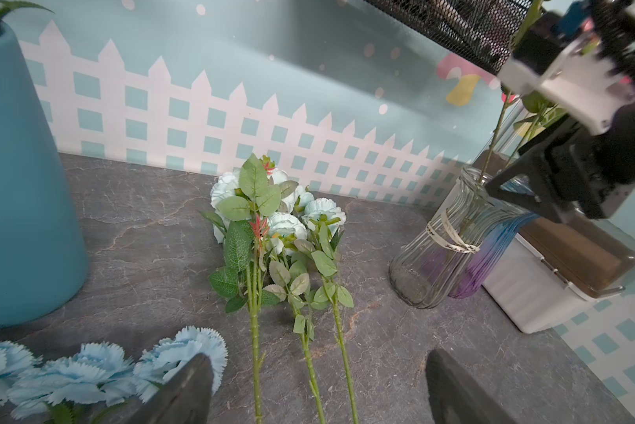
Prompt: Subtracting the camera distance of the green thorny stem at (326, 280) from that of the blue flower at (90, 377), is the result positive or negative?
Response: negative

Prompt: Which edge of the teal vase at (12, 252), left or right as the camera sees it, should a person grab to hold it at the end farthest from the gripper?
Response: left

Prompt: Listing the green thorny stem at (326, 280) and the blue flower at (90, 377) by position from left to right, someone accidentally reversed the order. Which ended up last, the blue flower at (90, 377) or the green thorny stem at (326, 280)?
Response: the blue flower

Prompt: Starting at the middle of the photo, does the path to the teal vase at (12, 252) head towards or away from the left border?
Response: towards

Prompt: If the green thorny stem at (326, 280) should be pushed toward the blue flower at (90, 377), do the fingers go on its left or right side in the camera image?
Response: right

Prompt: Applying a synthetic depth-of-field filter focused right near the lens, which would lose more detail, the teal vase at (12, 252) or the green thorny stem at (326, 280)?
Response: the green thorny stem

